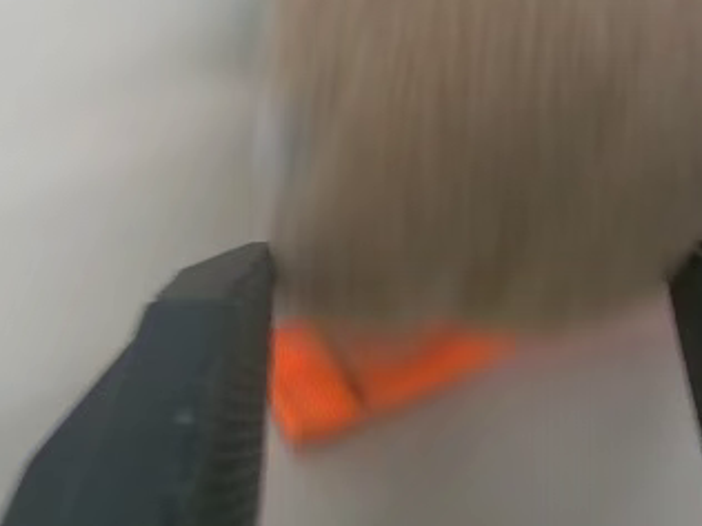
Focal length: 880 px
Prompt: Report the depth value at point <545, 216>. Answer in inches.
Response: 3.5

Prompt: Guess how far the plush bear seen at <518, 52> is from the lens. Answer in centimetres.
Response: 8.2

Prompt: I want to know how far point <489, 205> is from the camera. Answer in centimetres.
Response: 8.7

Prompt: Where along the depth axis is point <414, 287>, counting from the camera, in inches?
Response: 3.6

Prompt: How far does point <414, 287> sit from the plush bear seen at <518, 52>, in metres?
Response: 0.026

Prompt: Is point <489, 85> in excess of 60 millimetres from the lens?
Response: Yes

